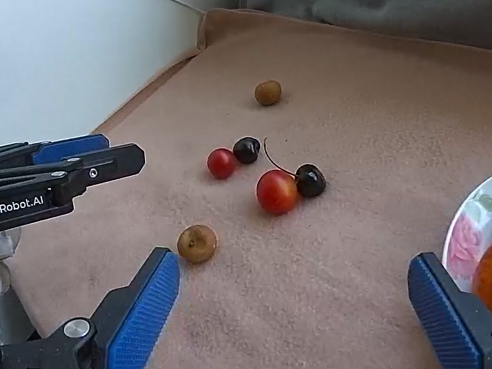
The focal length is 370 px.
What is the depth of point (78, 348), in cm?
6.4
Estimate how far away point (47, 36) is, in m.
0.320
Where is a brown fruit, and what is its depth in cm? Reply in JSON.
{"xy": [196, 244], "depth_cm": 24.6}
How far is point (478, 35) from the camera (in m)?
0.329
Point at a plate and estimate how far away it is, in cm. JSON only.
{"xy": [490, 211], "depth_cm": 21.2}
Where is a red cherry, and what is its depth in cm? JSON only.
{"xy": [276, 190], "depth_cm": 26.5}
